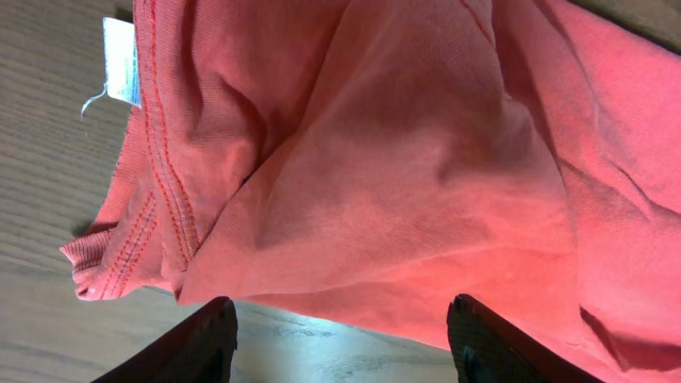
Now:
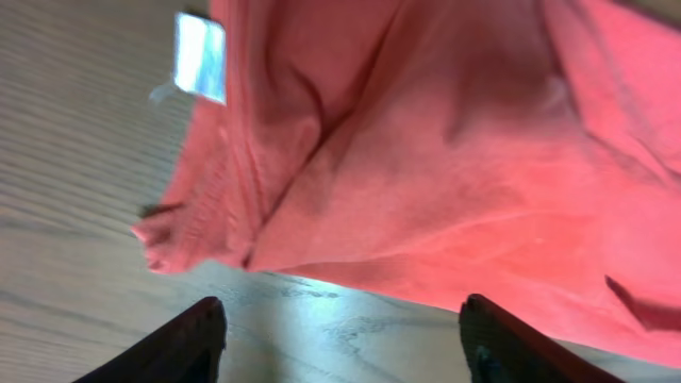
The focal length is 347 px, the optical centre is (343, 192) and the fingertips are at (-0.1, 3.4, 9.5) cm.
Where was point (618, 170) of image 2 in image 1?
[596, 203]
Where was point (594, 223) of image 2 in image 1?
[567, 258]
